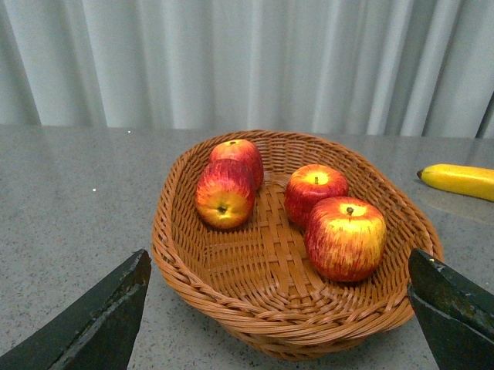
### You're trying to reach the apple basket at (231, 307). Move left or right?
That's left.

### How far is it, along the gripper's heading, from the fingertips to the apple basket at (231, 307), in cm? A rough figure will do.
Roughly 5 cm ahead of the tips.

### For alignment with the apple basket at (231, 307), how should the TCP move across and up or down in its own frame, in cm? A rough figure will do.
It's 2 cm to the left and 9 cm down.

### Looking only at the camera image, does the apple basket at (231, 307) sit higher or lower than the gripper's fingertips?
The apple basket at (231, 307) is lower in the camera image.

